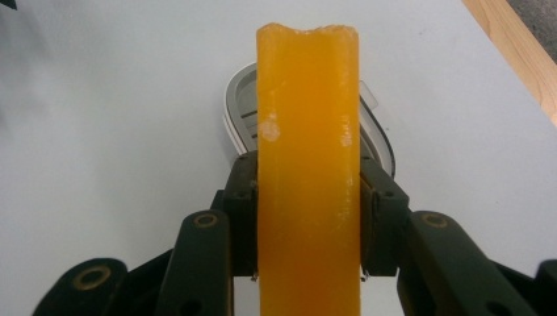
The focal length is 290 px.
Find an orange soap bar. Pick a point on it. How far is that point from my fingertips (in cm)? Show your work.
Where the fingertips would meet: at (300, 174), depth ≈ 11.2 cm
Orange soap bar: at (308, 132), depth ≈ 8.0 cm
Ahead = object depth - fingertip depth = 8.0 - 11.2 = -3.2 cm
Right of the fingertips ≈ 0.0 cm
Down from the fingertips ≈ -1.4 cm
Total distance = √(ahead² + right² + down²) = √((-3.2)² + 0.0² + (-1.4)²) = 3.5 cm
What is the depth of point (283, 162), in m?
0.080
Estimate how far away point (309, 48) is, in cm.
7.9
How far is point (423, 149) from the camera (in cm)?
23.8
